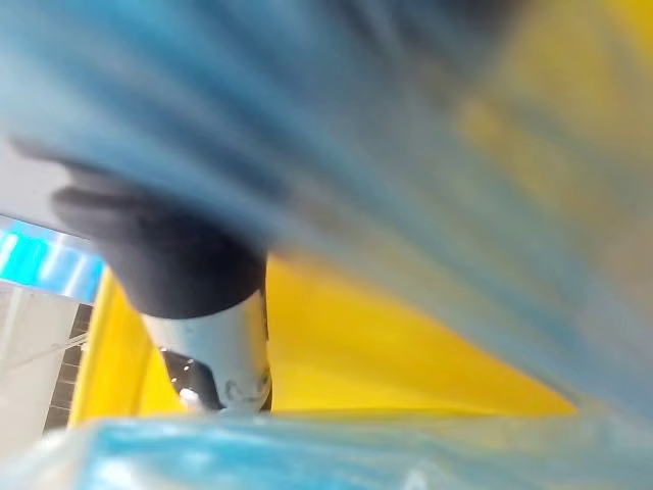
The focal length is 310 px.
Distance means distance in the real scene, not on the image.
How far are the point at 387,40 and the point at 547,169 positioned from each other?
8.3 cm

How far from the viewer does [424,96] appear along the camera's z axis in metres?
0.08

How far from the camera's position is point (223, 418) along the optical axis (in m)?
0.06

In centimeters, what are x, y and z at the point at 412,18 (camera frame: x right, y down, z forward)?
(2.2, -5.4, 7.0)

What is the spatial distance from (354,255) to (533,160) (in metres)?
0.08

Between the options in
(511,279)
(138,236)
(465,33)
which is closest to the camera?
(138,236)

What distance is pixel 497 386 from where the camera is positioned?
5.35 inches

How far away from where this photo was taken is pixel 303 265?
0.385ft

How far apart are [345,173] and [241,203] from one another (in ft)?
0.14

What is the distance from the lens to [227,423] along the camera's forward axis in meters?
0.07

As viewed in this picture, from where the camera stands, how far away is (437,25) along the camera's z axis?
0.245 feet

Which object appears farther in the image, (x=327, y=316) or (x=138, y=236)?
(x=327, y=316)

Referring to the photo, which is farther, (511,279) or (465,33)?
(511,279)

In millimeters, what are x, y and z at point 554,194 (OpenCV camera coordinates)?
(87, -23, 114)

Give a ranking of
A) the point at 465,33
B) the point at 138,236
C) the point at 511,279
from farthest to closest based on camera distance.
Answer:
the point at 511,279 > the point at 465,33 > the point at 138,236

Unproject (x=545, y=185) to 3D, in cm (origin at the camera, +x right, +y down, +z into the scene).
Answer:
(8.3, -2.6, 11.3)

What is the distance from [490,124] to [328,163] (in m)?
0.07

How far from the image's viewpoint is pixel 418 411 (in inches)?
5.48

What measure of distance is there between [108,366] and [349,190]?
129 mm

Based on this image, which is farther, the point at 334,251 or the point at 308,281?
the point at 308,281

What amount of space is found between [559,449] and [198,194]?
17.1cm

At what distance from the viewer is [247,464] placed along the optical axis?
106 millimetres

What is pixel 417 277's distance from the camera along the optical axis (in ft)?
0.40
